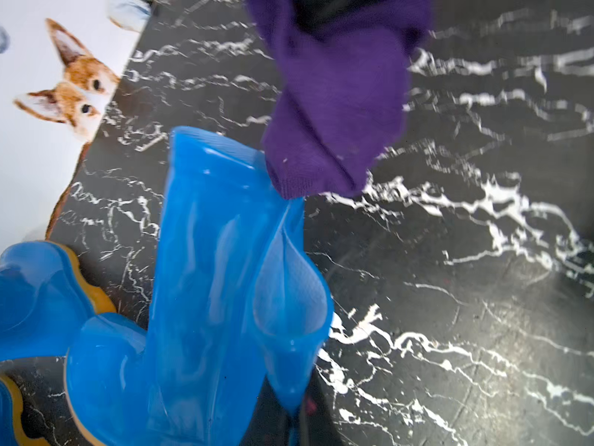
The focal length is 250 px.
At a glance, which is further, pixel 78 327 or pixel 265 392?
pixel 78 327

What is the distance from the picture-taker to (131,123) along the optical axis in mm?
417

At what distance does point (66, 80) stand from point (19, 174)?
6.59 inches

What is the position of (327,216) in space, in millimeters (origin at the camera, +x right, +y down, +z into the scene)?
(32, -7, 271)

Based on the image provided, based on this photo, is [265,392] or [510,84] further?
[510,84]

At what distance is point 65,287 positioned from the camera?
12.26 inches

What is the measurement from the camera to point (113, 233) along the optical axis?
37.5 centimetres

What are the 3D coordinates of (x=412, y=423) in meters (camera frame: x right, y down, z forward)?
(0.096, 0.156, 0.212)

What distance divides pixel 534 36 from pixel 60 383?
0.686 meters

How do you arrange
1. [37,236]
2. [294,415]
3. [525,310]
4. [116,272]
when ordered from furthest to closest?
[37,236]
[116,272]
[525,310]
[294,415]

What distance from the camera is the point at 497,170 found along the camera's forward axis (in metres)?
0.230

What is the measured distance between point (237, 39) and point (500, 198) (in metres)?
0.398

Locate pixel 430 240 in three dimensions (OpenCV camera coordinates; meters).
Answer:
(0.124, 0.015, 0.235)

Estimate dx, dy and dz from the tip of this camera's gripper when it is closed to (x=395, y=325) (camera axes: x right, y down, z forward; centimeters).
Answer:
(9.1, 3.8, 13.4)

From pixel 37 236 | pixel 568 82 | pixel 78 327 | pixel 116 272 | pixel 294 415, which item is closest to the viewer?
pixel 294 415

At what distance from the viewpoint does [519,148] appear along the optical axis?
0.746 ft

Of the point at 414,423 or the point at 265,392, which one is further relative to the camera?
the point at 414,423

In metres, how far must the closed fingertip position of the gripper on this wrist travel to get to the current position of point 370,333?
0.163

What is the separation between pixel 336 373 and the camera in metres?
0.238

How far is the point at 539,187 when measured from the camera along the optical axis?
21.7 cm

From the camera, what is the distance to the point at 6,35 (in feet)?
1.122

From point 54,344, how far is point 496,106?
0.517 metres

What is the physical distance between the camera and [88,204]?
409 mm

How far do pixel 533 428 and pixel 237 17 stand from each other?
559 mm

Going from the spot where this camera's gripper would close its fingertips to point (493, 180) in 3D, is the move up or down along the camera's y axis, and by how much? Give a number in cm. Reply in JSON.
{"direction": "up", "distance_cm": 8.5}

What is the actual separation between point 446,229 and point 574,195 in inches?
3.82

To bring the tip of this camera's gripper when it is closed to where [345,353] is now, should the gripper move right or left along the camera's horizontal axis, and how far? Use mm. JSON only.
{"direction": "right", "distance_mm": 48}
